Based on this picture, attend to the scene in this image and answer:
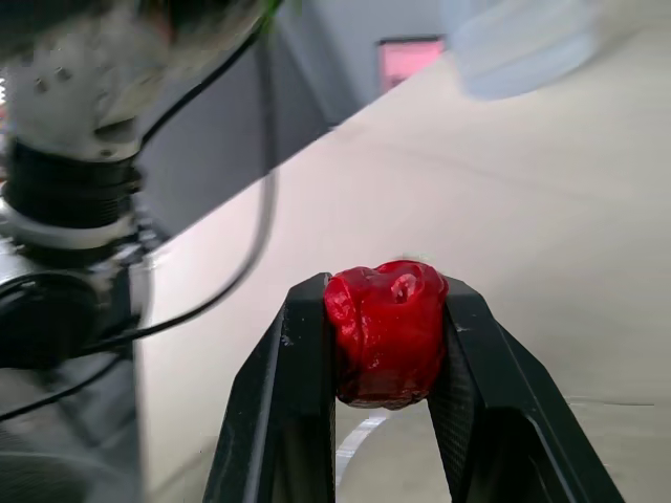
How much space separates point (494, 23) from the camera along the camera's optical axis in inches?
18.00

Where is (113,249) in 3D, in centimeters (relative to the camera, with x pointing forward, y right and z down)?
(24.5, -13.3, -0.2)

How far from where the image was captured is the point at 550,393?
0.198 ft

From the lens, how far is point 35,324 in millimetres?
223

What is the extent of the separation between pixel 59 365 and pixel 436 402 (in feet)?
0.828

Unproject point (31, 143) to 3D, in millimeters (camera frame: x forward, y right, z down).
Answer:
(181, -135, -49)

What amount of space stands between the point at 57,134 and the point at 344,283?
17.3 centimetres

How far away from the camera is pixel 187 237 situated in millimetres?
619

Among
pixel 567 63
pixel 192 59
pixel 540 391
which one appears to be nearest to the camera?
pixel 540 391

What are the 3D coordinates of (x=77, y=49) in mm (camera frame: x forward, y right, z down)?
(158, -100, -79)

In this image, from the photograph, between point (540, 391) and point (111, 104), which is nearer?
point (540, 391)

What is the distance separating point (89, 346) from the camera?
0.254 meters

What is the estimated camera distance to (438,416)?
73mm

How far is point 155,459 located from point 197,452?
4.4 cm

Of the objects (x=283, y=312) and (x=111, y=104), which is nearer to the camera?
(x=283, y=312)

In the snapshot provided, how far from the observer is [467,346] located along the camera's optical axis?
0.063 metres

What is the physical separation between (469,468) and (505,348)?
1.9 centimetres

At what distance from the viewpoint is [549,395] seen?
2.36 inches

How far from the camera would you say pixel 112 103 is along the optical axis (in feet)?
0.579

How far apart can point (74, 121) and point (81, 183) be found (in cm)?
3.3

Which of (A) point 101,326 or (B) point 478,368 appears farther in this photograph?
(A) point 101,326

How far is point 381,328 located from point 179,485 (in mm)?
297

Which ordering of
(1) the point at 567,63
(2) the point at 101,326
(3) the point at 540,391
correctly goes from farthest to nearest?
1. (1) the point at 567,63
2. (2) the point at 101,326
3. (3) the point at 540,391
